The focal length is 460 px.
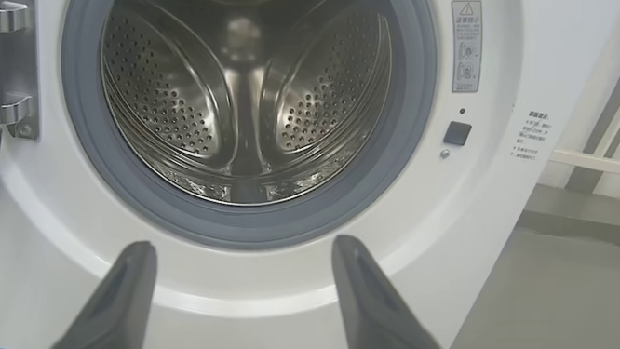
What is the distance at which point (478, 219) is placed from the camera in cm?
48.7

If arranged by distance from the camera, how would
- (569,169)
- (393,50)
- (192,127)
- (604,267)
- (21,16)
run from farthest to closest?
(569,169), (604,267), (192,127), (393,50), (21,16)

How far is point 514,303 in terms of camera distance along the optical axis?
1089mm

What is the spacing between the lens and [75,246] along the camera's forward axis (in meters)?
0.441

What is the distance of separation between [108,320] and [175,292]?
0.439 metres

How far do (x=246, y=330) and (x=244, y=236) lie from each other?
0.374 feet

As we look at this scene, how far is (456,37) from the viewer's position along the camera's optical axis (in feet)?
1.397

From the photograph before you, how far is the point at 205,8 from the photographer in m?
0.698

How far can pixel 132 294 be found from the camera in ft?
0.270

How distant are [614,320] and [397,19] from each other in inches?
42.64

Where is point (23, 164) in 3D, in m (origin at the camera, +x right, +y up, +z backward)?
(-0.267, 0.010, -0.404)

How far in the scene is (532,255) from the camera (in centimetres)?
134.5

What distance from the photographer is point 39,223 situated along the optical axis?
41.5cm

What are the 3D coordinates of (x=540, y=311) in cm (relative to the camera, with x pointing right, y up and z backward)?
(53.0, -31.8, -108.7)

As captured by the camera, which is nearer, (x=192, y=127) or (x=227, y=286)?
(x=227, y=286)

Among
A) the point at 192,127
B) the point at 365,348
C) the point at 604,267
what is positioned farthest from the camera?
the point at 604,267

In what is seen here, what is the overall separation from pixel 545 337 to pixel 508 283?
0.606 feet

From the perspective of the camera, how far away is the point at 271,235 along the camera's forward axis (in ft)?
1.586

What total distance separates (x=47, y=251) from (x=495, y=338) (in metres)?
0.865

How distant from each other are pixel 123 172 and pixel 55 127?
0.073 meters

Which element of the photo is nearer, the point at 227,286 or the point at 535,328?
the point at 227,286

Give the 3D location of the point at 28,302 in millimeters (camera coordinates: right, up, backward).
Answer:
(-295, -135, -446)

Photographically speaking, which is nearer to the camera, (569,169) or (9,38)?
(9,38)
